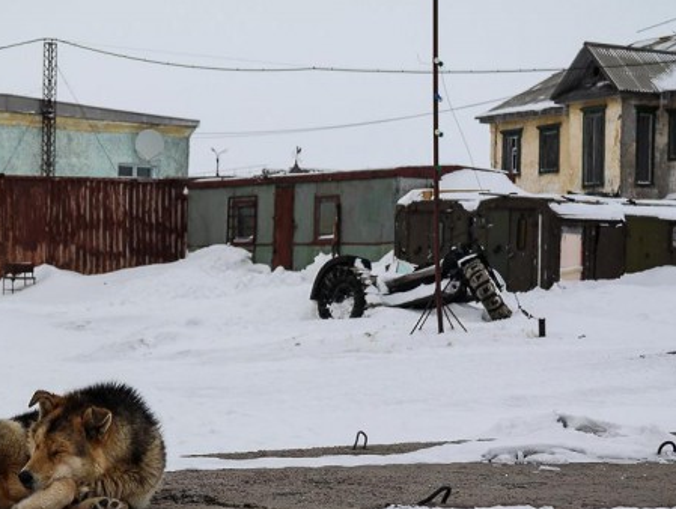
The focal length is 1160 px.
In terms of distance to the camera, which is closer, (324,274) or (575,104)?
(324,274)

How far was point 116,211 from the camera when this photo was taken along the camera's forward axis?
3499 cm

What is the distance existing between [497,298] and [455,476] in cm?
1446

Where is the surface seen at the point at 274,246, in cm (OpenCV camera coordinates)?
(-175, -23, 3203)

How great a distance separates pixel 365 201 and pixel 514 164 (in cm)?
1416

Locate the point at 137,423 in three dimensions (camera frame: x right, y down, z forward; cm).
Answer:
(-103, 87, 591)

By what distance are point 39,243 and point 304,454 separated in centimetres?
2534

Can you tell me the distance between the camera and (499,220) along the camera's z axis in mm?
25560

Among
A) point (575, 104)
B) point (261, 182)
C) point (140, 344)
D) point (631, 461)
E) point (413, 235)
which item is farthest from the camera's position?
point (575, 104)

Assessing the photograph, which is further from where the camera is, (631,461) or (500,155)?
(500,155)

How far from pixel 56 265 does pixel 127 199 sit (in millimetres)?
2943

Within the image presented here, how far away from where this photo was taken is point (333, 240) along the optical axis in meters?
30.4

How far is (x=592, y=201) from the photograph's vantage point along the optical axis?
28.0 metres

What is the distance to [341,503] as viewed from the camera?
627 cm

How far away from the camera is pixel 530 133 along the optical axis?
41.9 metres

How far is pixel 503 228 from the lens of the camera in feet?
83.9

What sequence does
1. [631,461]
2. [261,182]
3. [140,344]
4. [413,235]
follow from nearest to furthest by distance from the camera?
1. [631,461]
2. [140,344]
3. [413,235]
4. [261,182]

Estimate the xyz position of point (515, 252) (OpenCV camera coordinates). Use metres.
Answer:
(3.93, -0.05, 25.65)

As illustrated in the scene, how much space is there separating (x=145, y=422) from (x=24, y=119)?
38.4 m

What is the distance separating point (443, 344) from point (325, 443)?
25.3 ft

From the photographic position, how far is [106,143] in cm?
4418

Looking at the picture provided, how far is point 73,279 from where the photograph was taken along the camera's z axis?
32.4m
